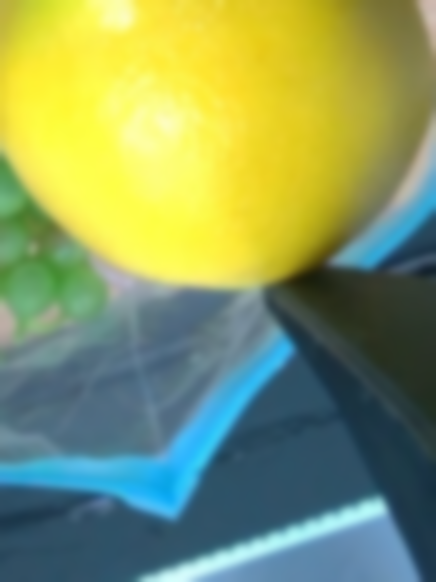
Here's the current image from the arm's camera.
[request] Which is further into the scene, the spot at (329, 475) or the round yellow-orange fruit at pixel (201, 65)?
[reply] spot at (329, 475)
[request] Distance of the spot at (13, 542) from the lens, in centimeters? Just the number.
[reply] 51.0
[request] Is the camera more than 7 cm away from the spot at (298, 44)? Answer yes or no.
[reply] yes
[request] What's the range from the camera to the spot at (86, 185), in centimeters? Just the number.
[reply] 11.9
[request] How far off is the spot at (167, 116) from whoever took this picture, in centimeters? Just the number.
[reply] 11.0
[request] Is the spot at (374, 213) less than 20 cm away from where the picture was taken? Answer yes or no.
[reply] yes
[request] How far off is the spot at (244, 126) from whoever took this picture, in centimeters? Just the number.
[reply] 11.2
